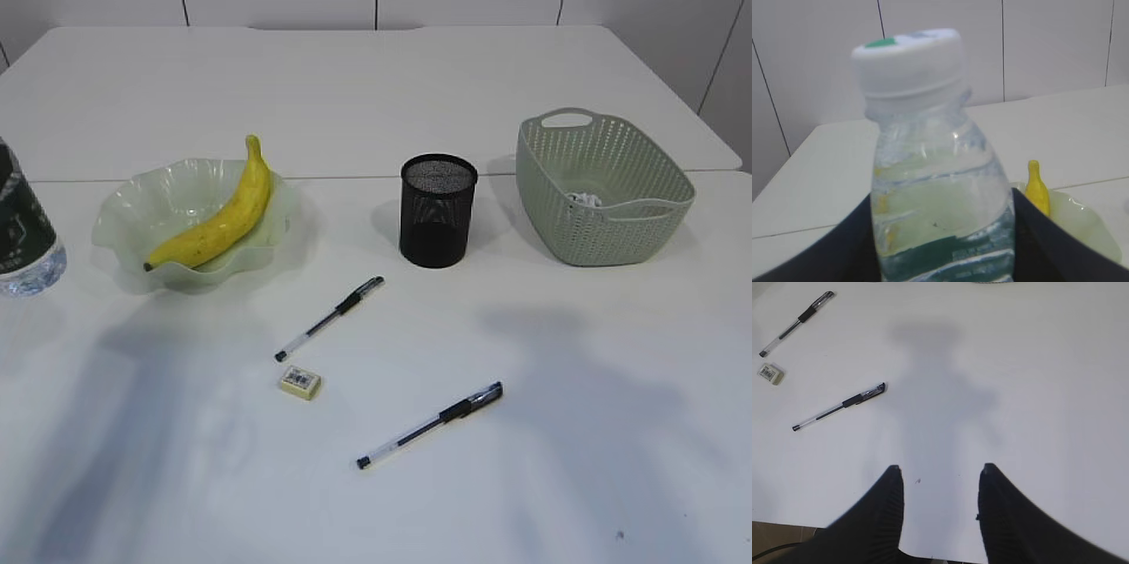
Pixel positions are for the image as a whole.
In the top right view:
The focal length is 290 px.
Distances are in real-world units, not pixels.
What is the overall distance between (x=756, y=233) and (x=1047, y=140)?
2.086 ft

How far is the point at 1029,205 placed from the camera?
100 millimetres

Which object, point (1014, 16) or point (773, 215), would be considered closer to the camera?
point (773, 215)

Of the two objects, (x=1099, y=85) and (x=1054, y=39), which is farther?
(x=1099, y=85)

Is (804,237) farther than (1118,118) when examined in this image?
No

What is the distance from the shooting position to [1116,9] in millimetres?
1003

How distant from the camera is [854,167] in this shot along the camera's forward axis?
0.68m

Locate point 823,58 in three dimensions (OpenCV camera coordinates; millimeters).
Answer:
(-381, -238, 944)

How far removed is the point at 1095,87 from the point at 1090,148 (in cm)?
55.1

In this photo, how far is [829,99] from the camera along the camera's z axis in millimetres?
995

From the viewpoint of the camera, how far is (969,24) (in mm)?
963

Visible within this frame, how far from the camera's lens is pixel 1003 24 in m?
0.98

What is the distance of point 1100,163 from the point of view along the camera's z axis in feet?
1.93

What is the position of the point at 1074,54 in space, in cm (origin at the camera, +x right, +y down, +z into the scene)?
(47.8, -27.7, 104.7)

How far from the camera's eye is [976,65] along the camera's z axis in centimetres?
101.9

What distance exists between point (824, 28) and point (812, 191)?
0.56 meters

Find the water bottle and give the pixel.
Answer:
(934,175)

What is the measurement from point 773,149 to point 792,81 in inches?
10.44
